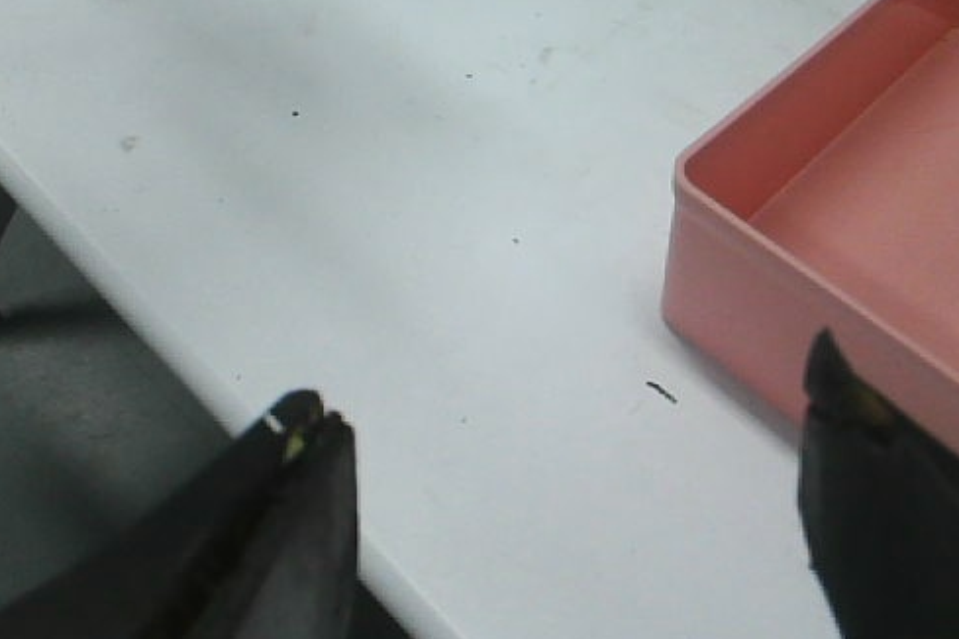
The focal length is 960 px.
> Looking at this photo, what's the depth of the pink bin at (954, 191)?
50.7cm
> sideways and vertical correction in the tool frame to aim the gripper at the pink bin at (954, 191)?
20.4cm to the right, then 10.8cm down
